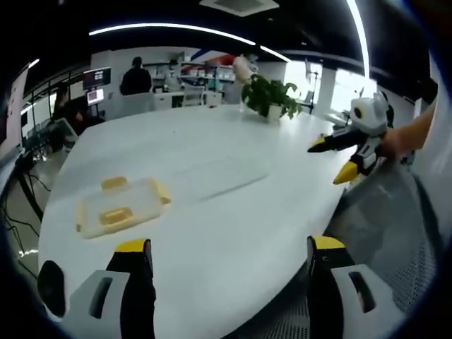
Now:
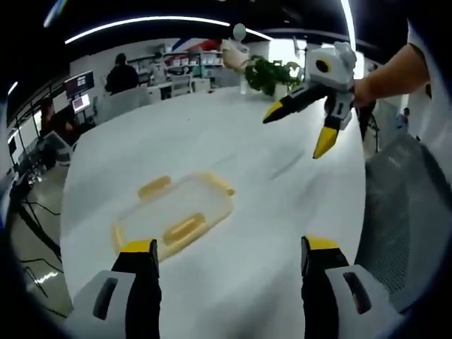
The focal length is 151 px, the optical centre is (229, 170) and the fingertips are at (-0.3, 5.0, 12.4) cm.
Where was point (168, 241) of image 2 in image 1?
[103, 222]
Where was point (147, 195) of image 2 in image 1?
[108, 188]
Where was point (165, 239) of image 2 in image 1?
[101, 219]
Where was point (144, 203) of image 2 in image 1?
[105, 194]
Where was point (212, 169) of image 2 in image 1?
[164, 178]
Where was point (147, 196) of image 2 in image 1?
[108, 189]
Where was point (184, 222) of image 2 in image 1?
[115, 211]
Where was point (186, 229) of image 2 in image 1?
[117, 217]
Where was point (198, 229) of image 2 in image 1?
[127, 220]
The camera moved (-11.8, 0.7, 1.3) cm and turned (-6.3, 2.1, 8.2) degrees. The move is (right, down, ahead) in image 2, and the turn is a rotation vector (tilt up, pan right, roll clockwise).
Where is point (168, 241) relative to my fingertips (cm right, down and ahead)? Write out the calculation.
Same point in image 1: (103, 222)
Lens distortion: too large to triangulate
Depth: about 15.2 cm
Right of the camera: about -7.2 cm
Down from the camera: about 8.3 cm
From the fingertips = (right, down, depth) - fingertips = (-7.2, 8.3, 15.2) - (-0.3, 5.0, 12.4) = (-6.9, 3.3, 2.8) cm
If I closed now, would that point be between the fingertips? no
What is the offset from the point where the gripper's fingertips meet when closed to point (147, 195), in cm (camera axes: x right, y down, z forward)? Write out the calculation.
Same point in image 1: (108, 188)
Lens distortion: too large to triangulate
Depth: about 21.5 cm
Right of the camera: about -13.3 cm
Down from the camera: about 4.0 cm
From the fingertips = (right, down, depth) - fingertips = (-13.3, 4.0, 21.5) - (-0.3, 5.0, 12.4) = (-13.0, -1.0, 9.1) cm
If I closed now, would that point be between the fingertips? no
